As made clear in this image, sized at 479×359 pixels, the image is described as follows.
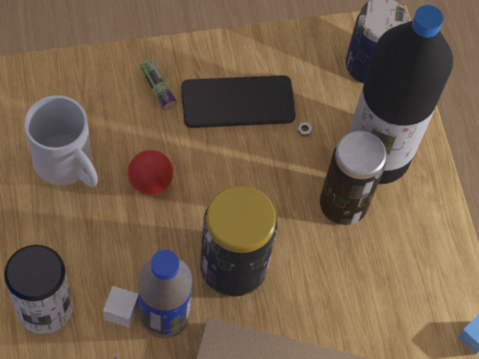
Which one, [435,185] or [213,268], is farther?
[435,185]

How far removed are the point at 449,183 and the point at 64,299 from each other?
0.514 metres

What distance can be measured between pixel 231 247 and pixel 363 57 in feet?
1.177

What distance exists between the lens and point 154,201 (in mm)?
1390

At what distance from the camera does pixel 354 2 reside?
2514 mm

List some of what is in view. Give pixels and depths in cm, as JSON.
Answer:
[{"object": "nut", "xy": [305, 126], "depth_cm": 144.5}, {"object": "jar", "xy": [352, 177], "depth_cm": 127.4}]

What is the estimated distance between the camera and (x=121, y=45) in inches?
58.55

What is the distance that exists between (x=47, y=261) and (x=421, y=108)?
1.471ft

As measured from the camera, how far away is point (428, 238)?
139.1 centimetres

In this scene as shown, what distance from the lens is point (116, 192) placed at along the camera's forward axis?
4.566 ft

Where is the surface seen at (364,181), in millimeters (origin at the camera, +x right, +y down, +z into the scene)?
(144, 2, 1279)

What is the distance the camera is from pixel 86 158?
1318 millimetres

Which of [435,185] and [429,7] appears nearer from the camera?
[429,7]

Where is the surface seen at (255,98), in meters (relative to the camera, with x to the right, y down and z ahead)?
(0.021, -0.106, 1.454)

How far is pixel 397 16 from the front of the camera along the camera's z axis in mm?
1396

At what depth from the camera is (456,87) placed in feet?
7.980

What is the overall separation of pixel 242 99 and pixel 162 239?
221 mm
